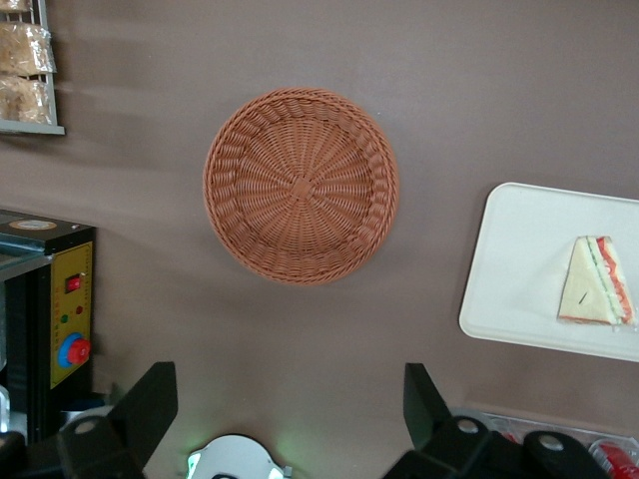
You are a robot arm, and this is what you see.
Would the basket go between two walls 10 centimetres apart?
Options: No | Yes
No
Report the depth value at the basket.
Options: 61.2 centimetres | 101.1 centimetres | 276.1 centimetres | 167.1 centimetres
61.2 centimetres
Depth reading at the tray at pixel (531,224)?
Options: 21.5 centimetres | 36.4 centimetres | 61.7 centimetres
61.7 centimetres
